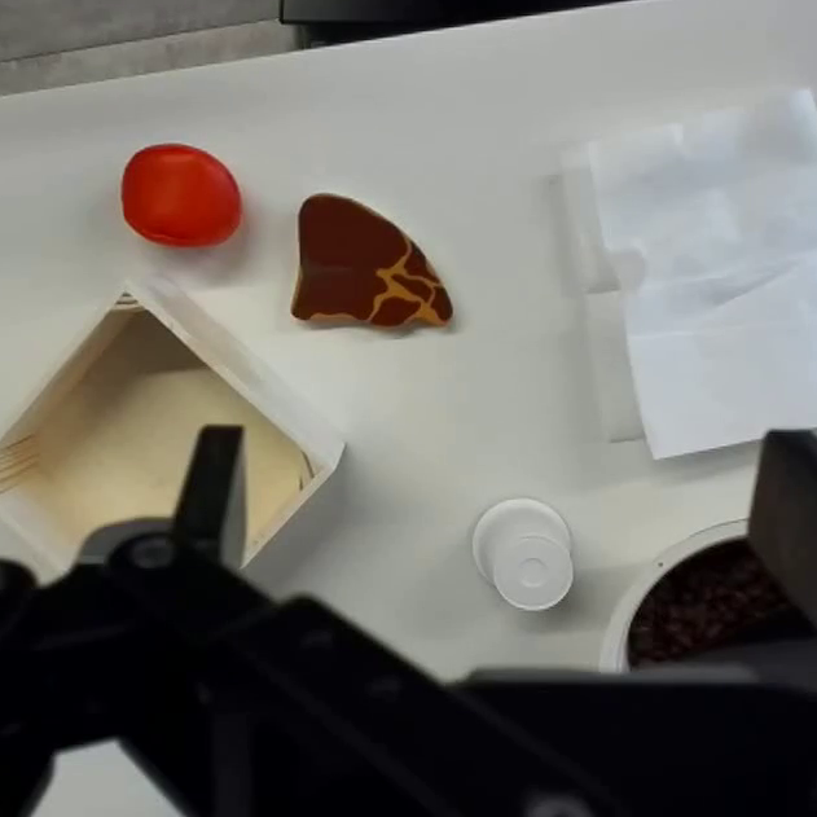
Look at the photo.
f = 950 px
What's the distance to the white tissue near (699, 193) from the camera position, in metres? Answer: It's roughly 0.464 m from the lens.
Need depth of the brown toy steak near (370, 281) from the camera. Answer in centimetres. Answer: Its depth is about 47.9 cm.
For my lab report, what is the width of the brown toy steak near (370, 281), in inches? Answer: About 2.6 in, judging by the image.
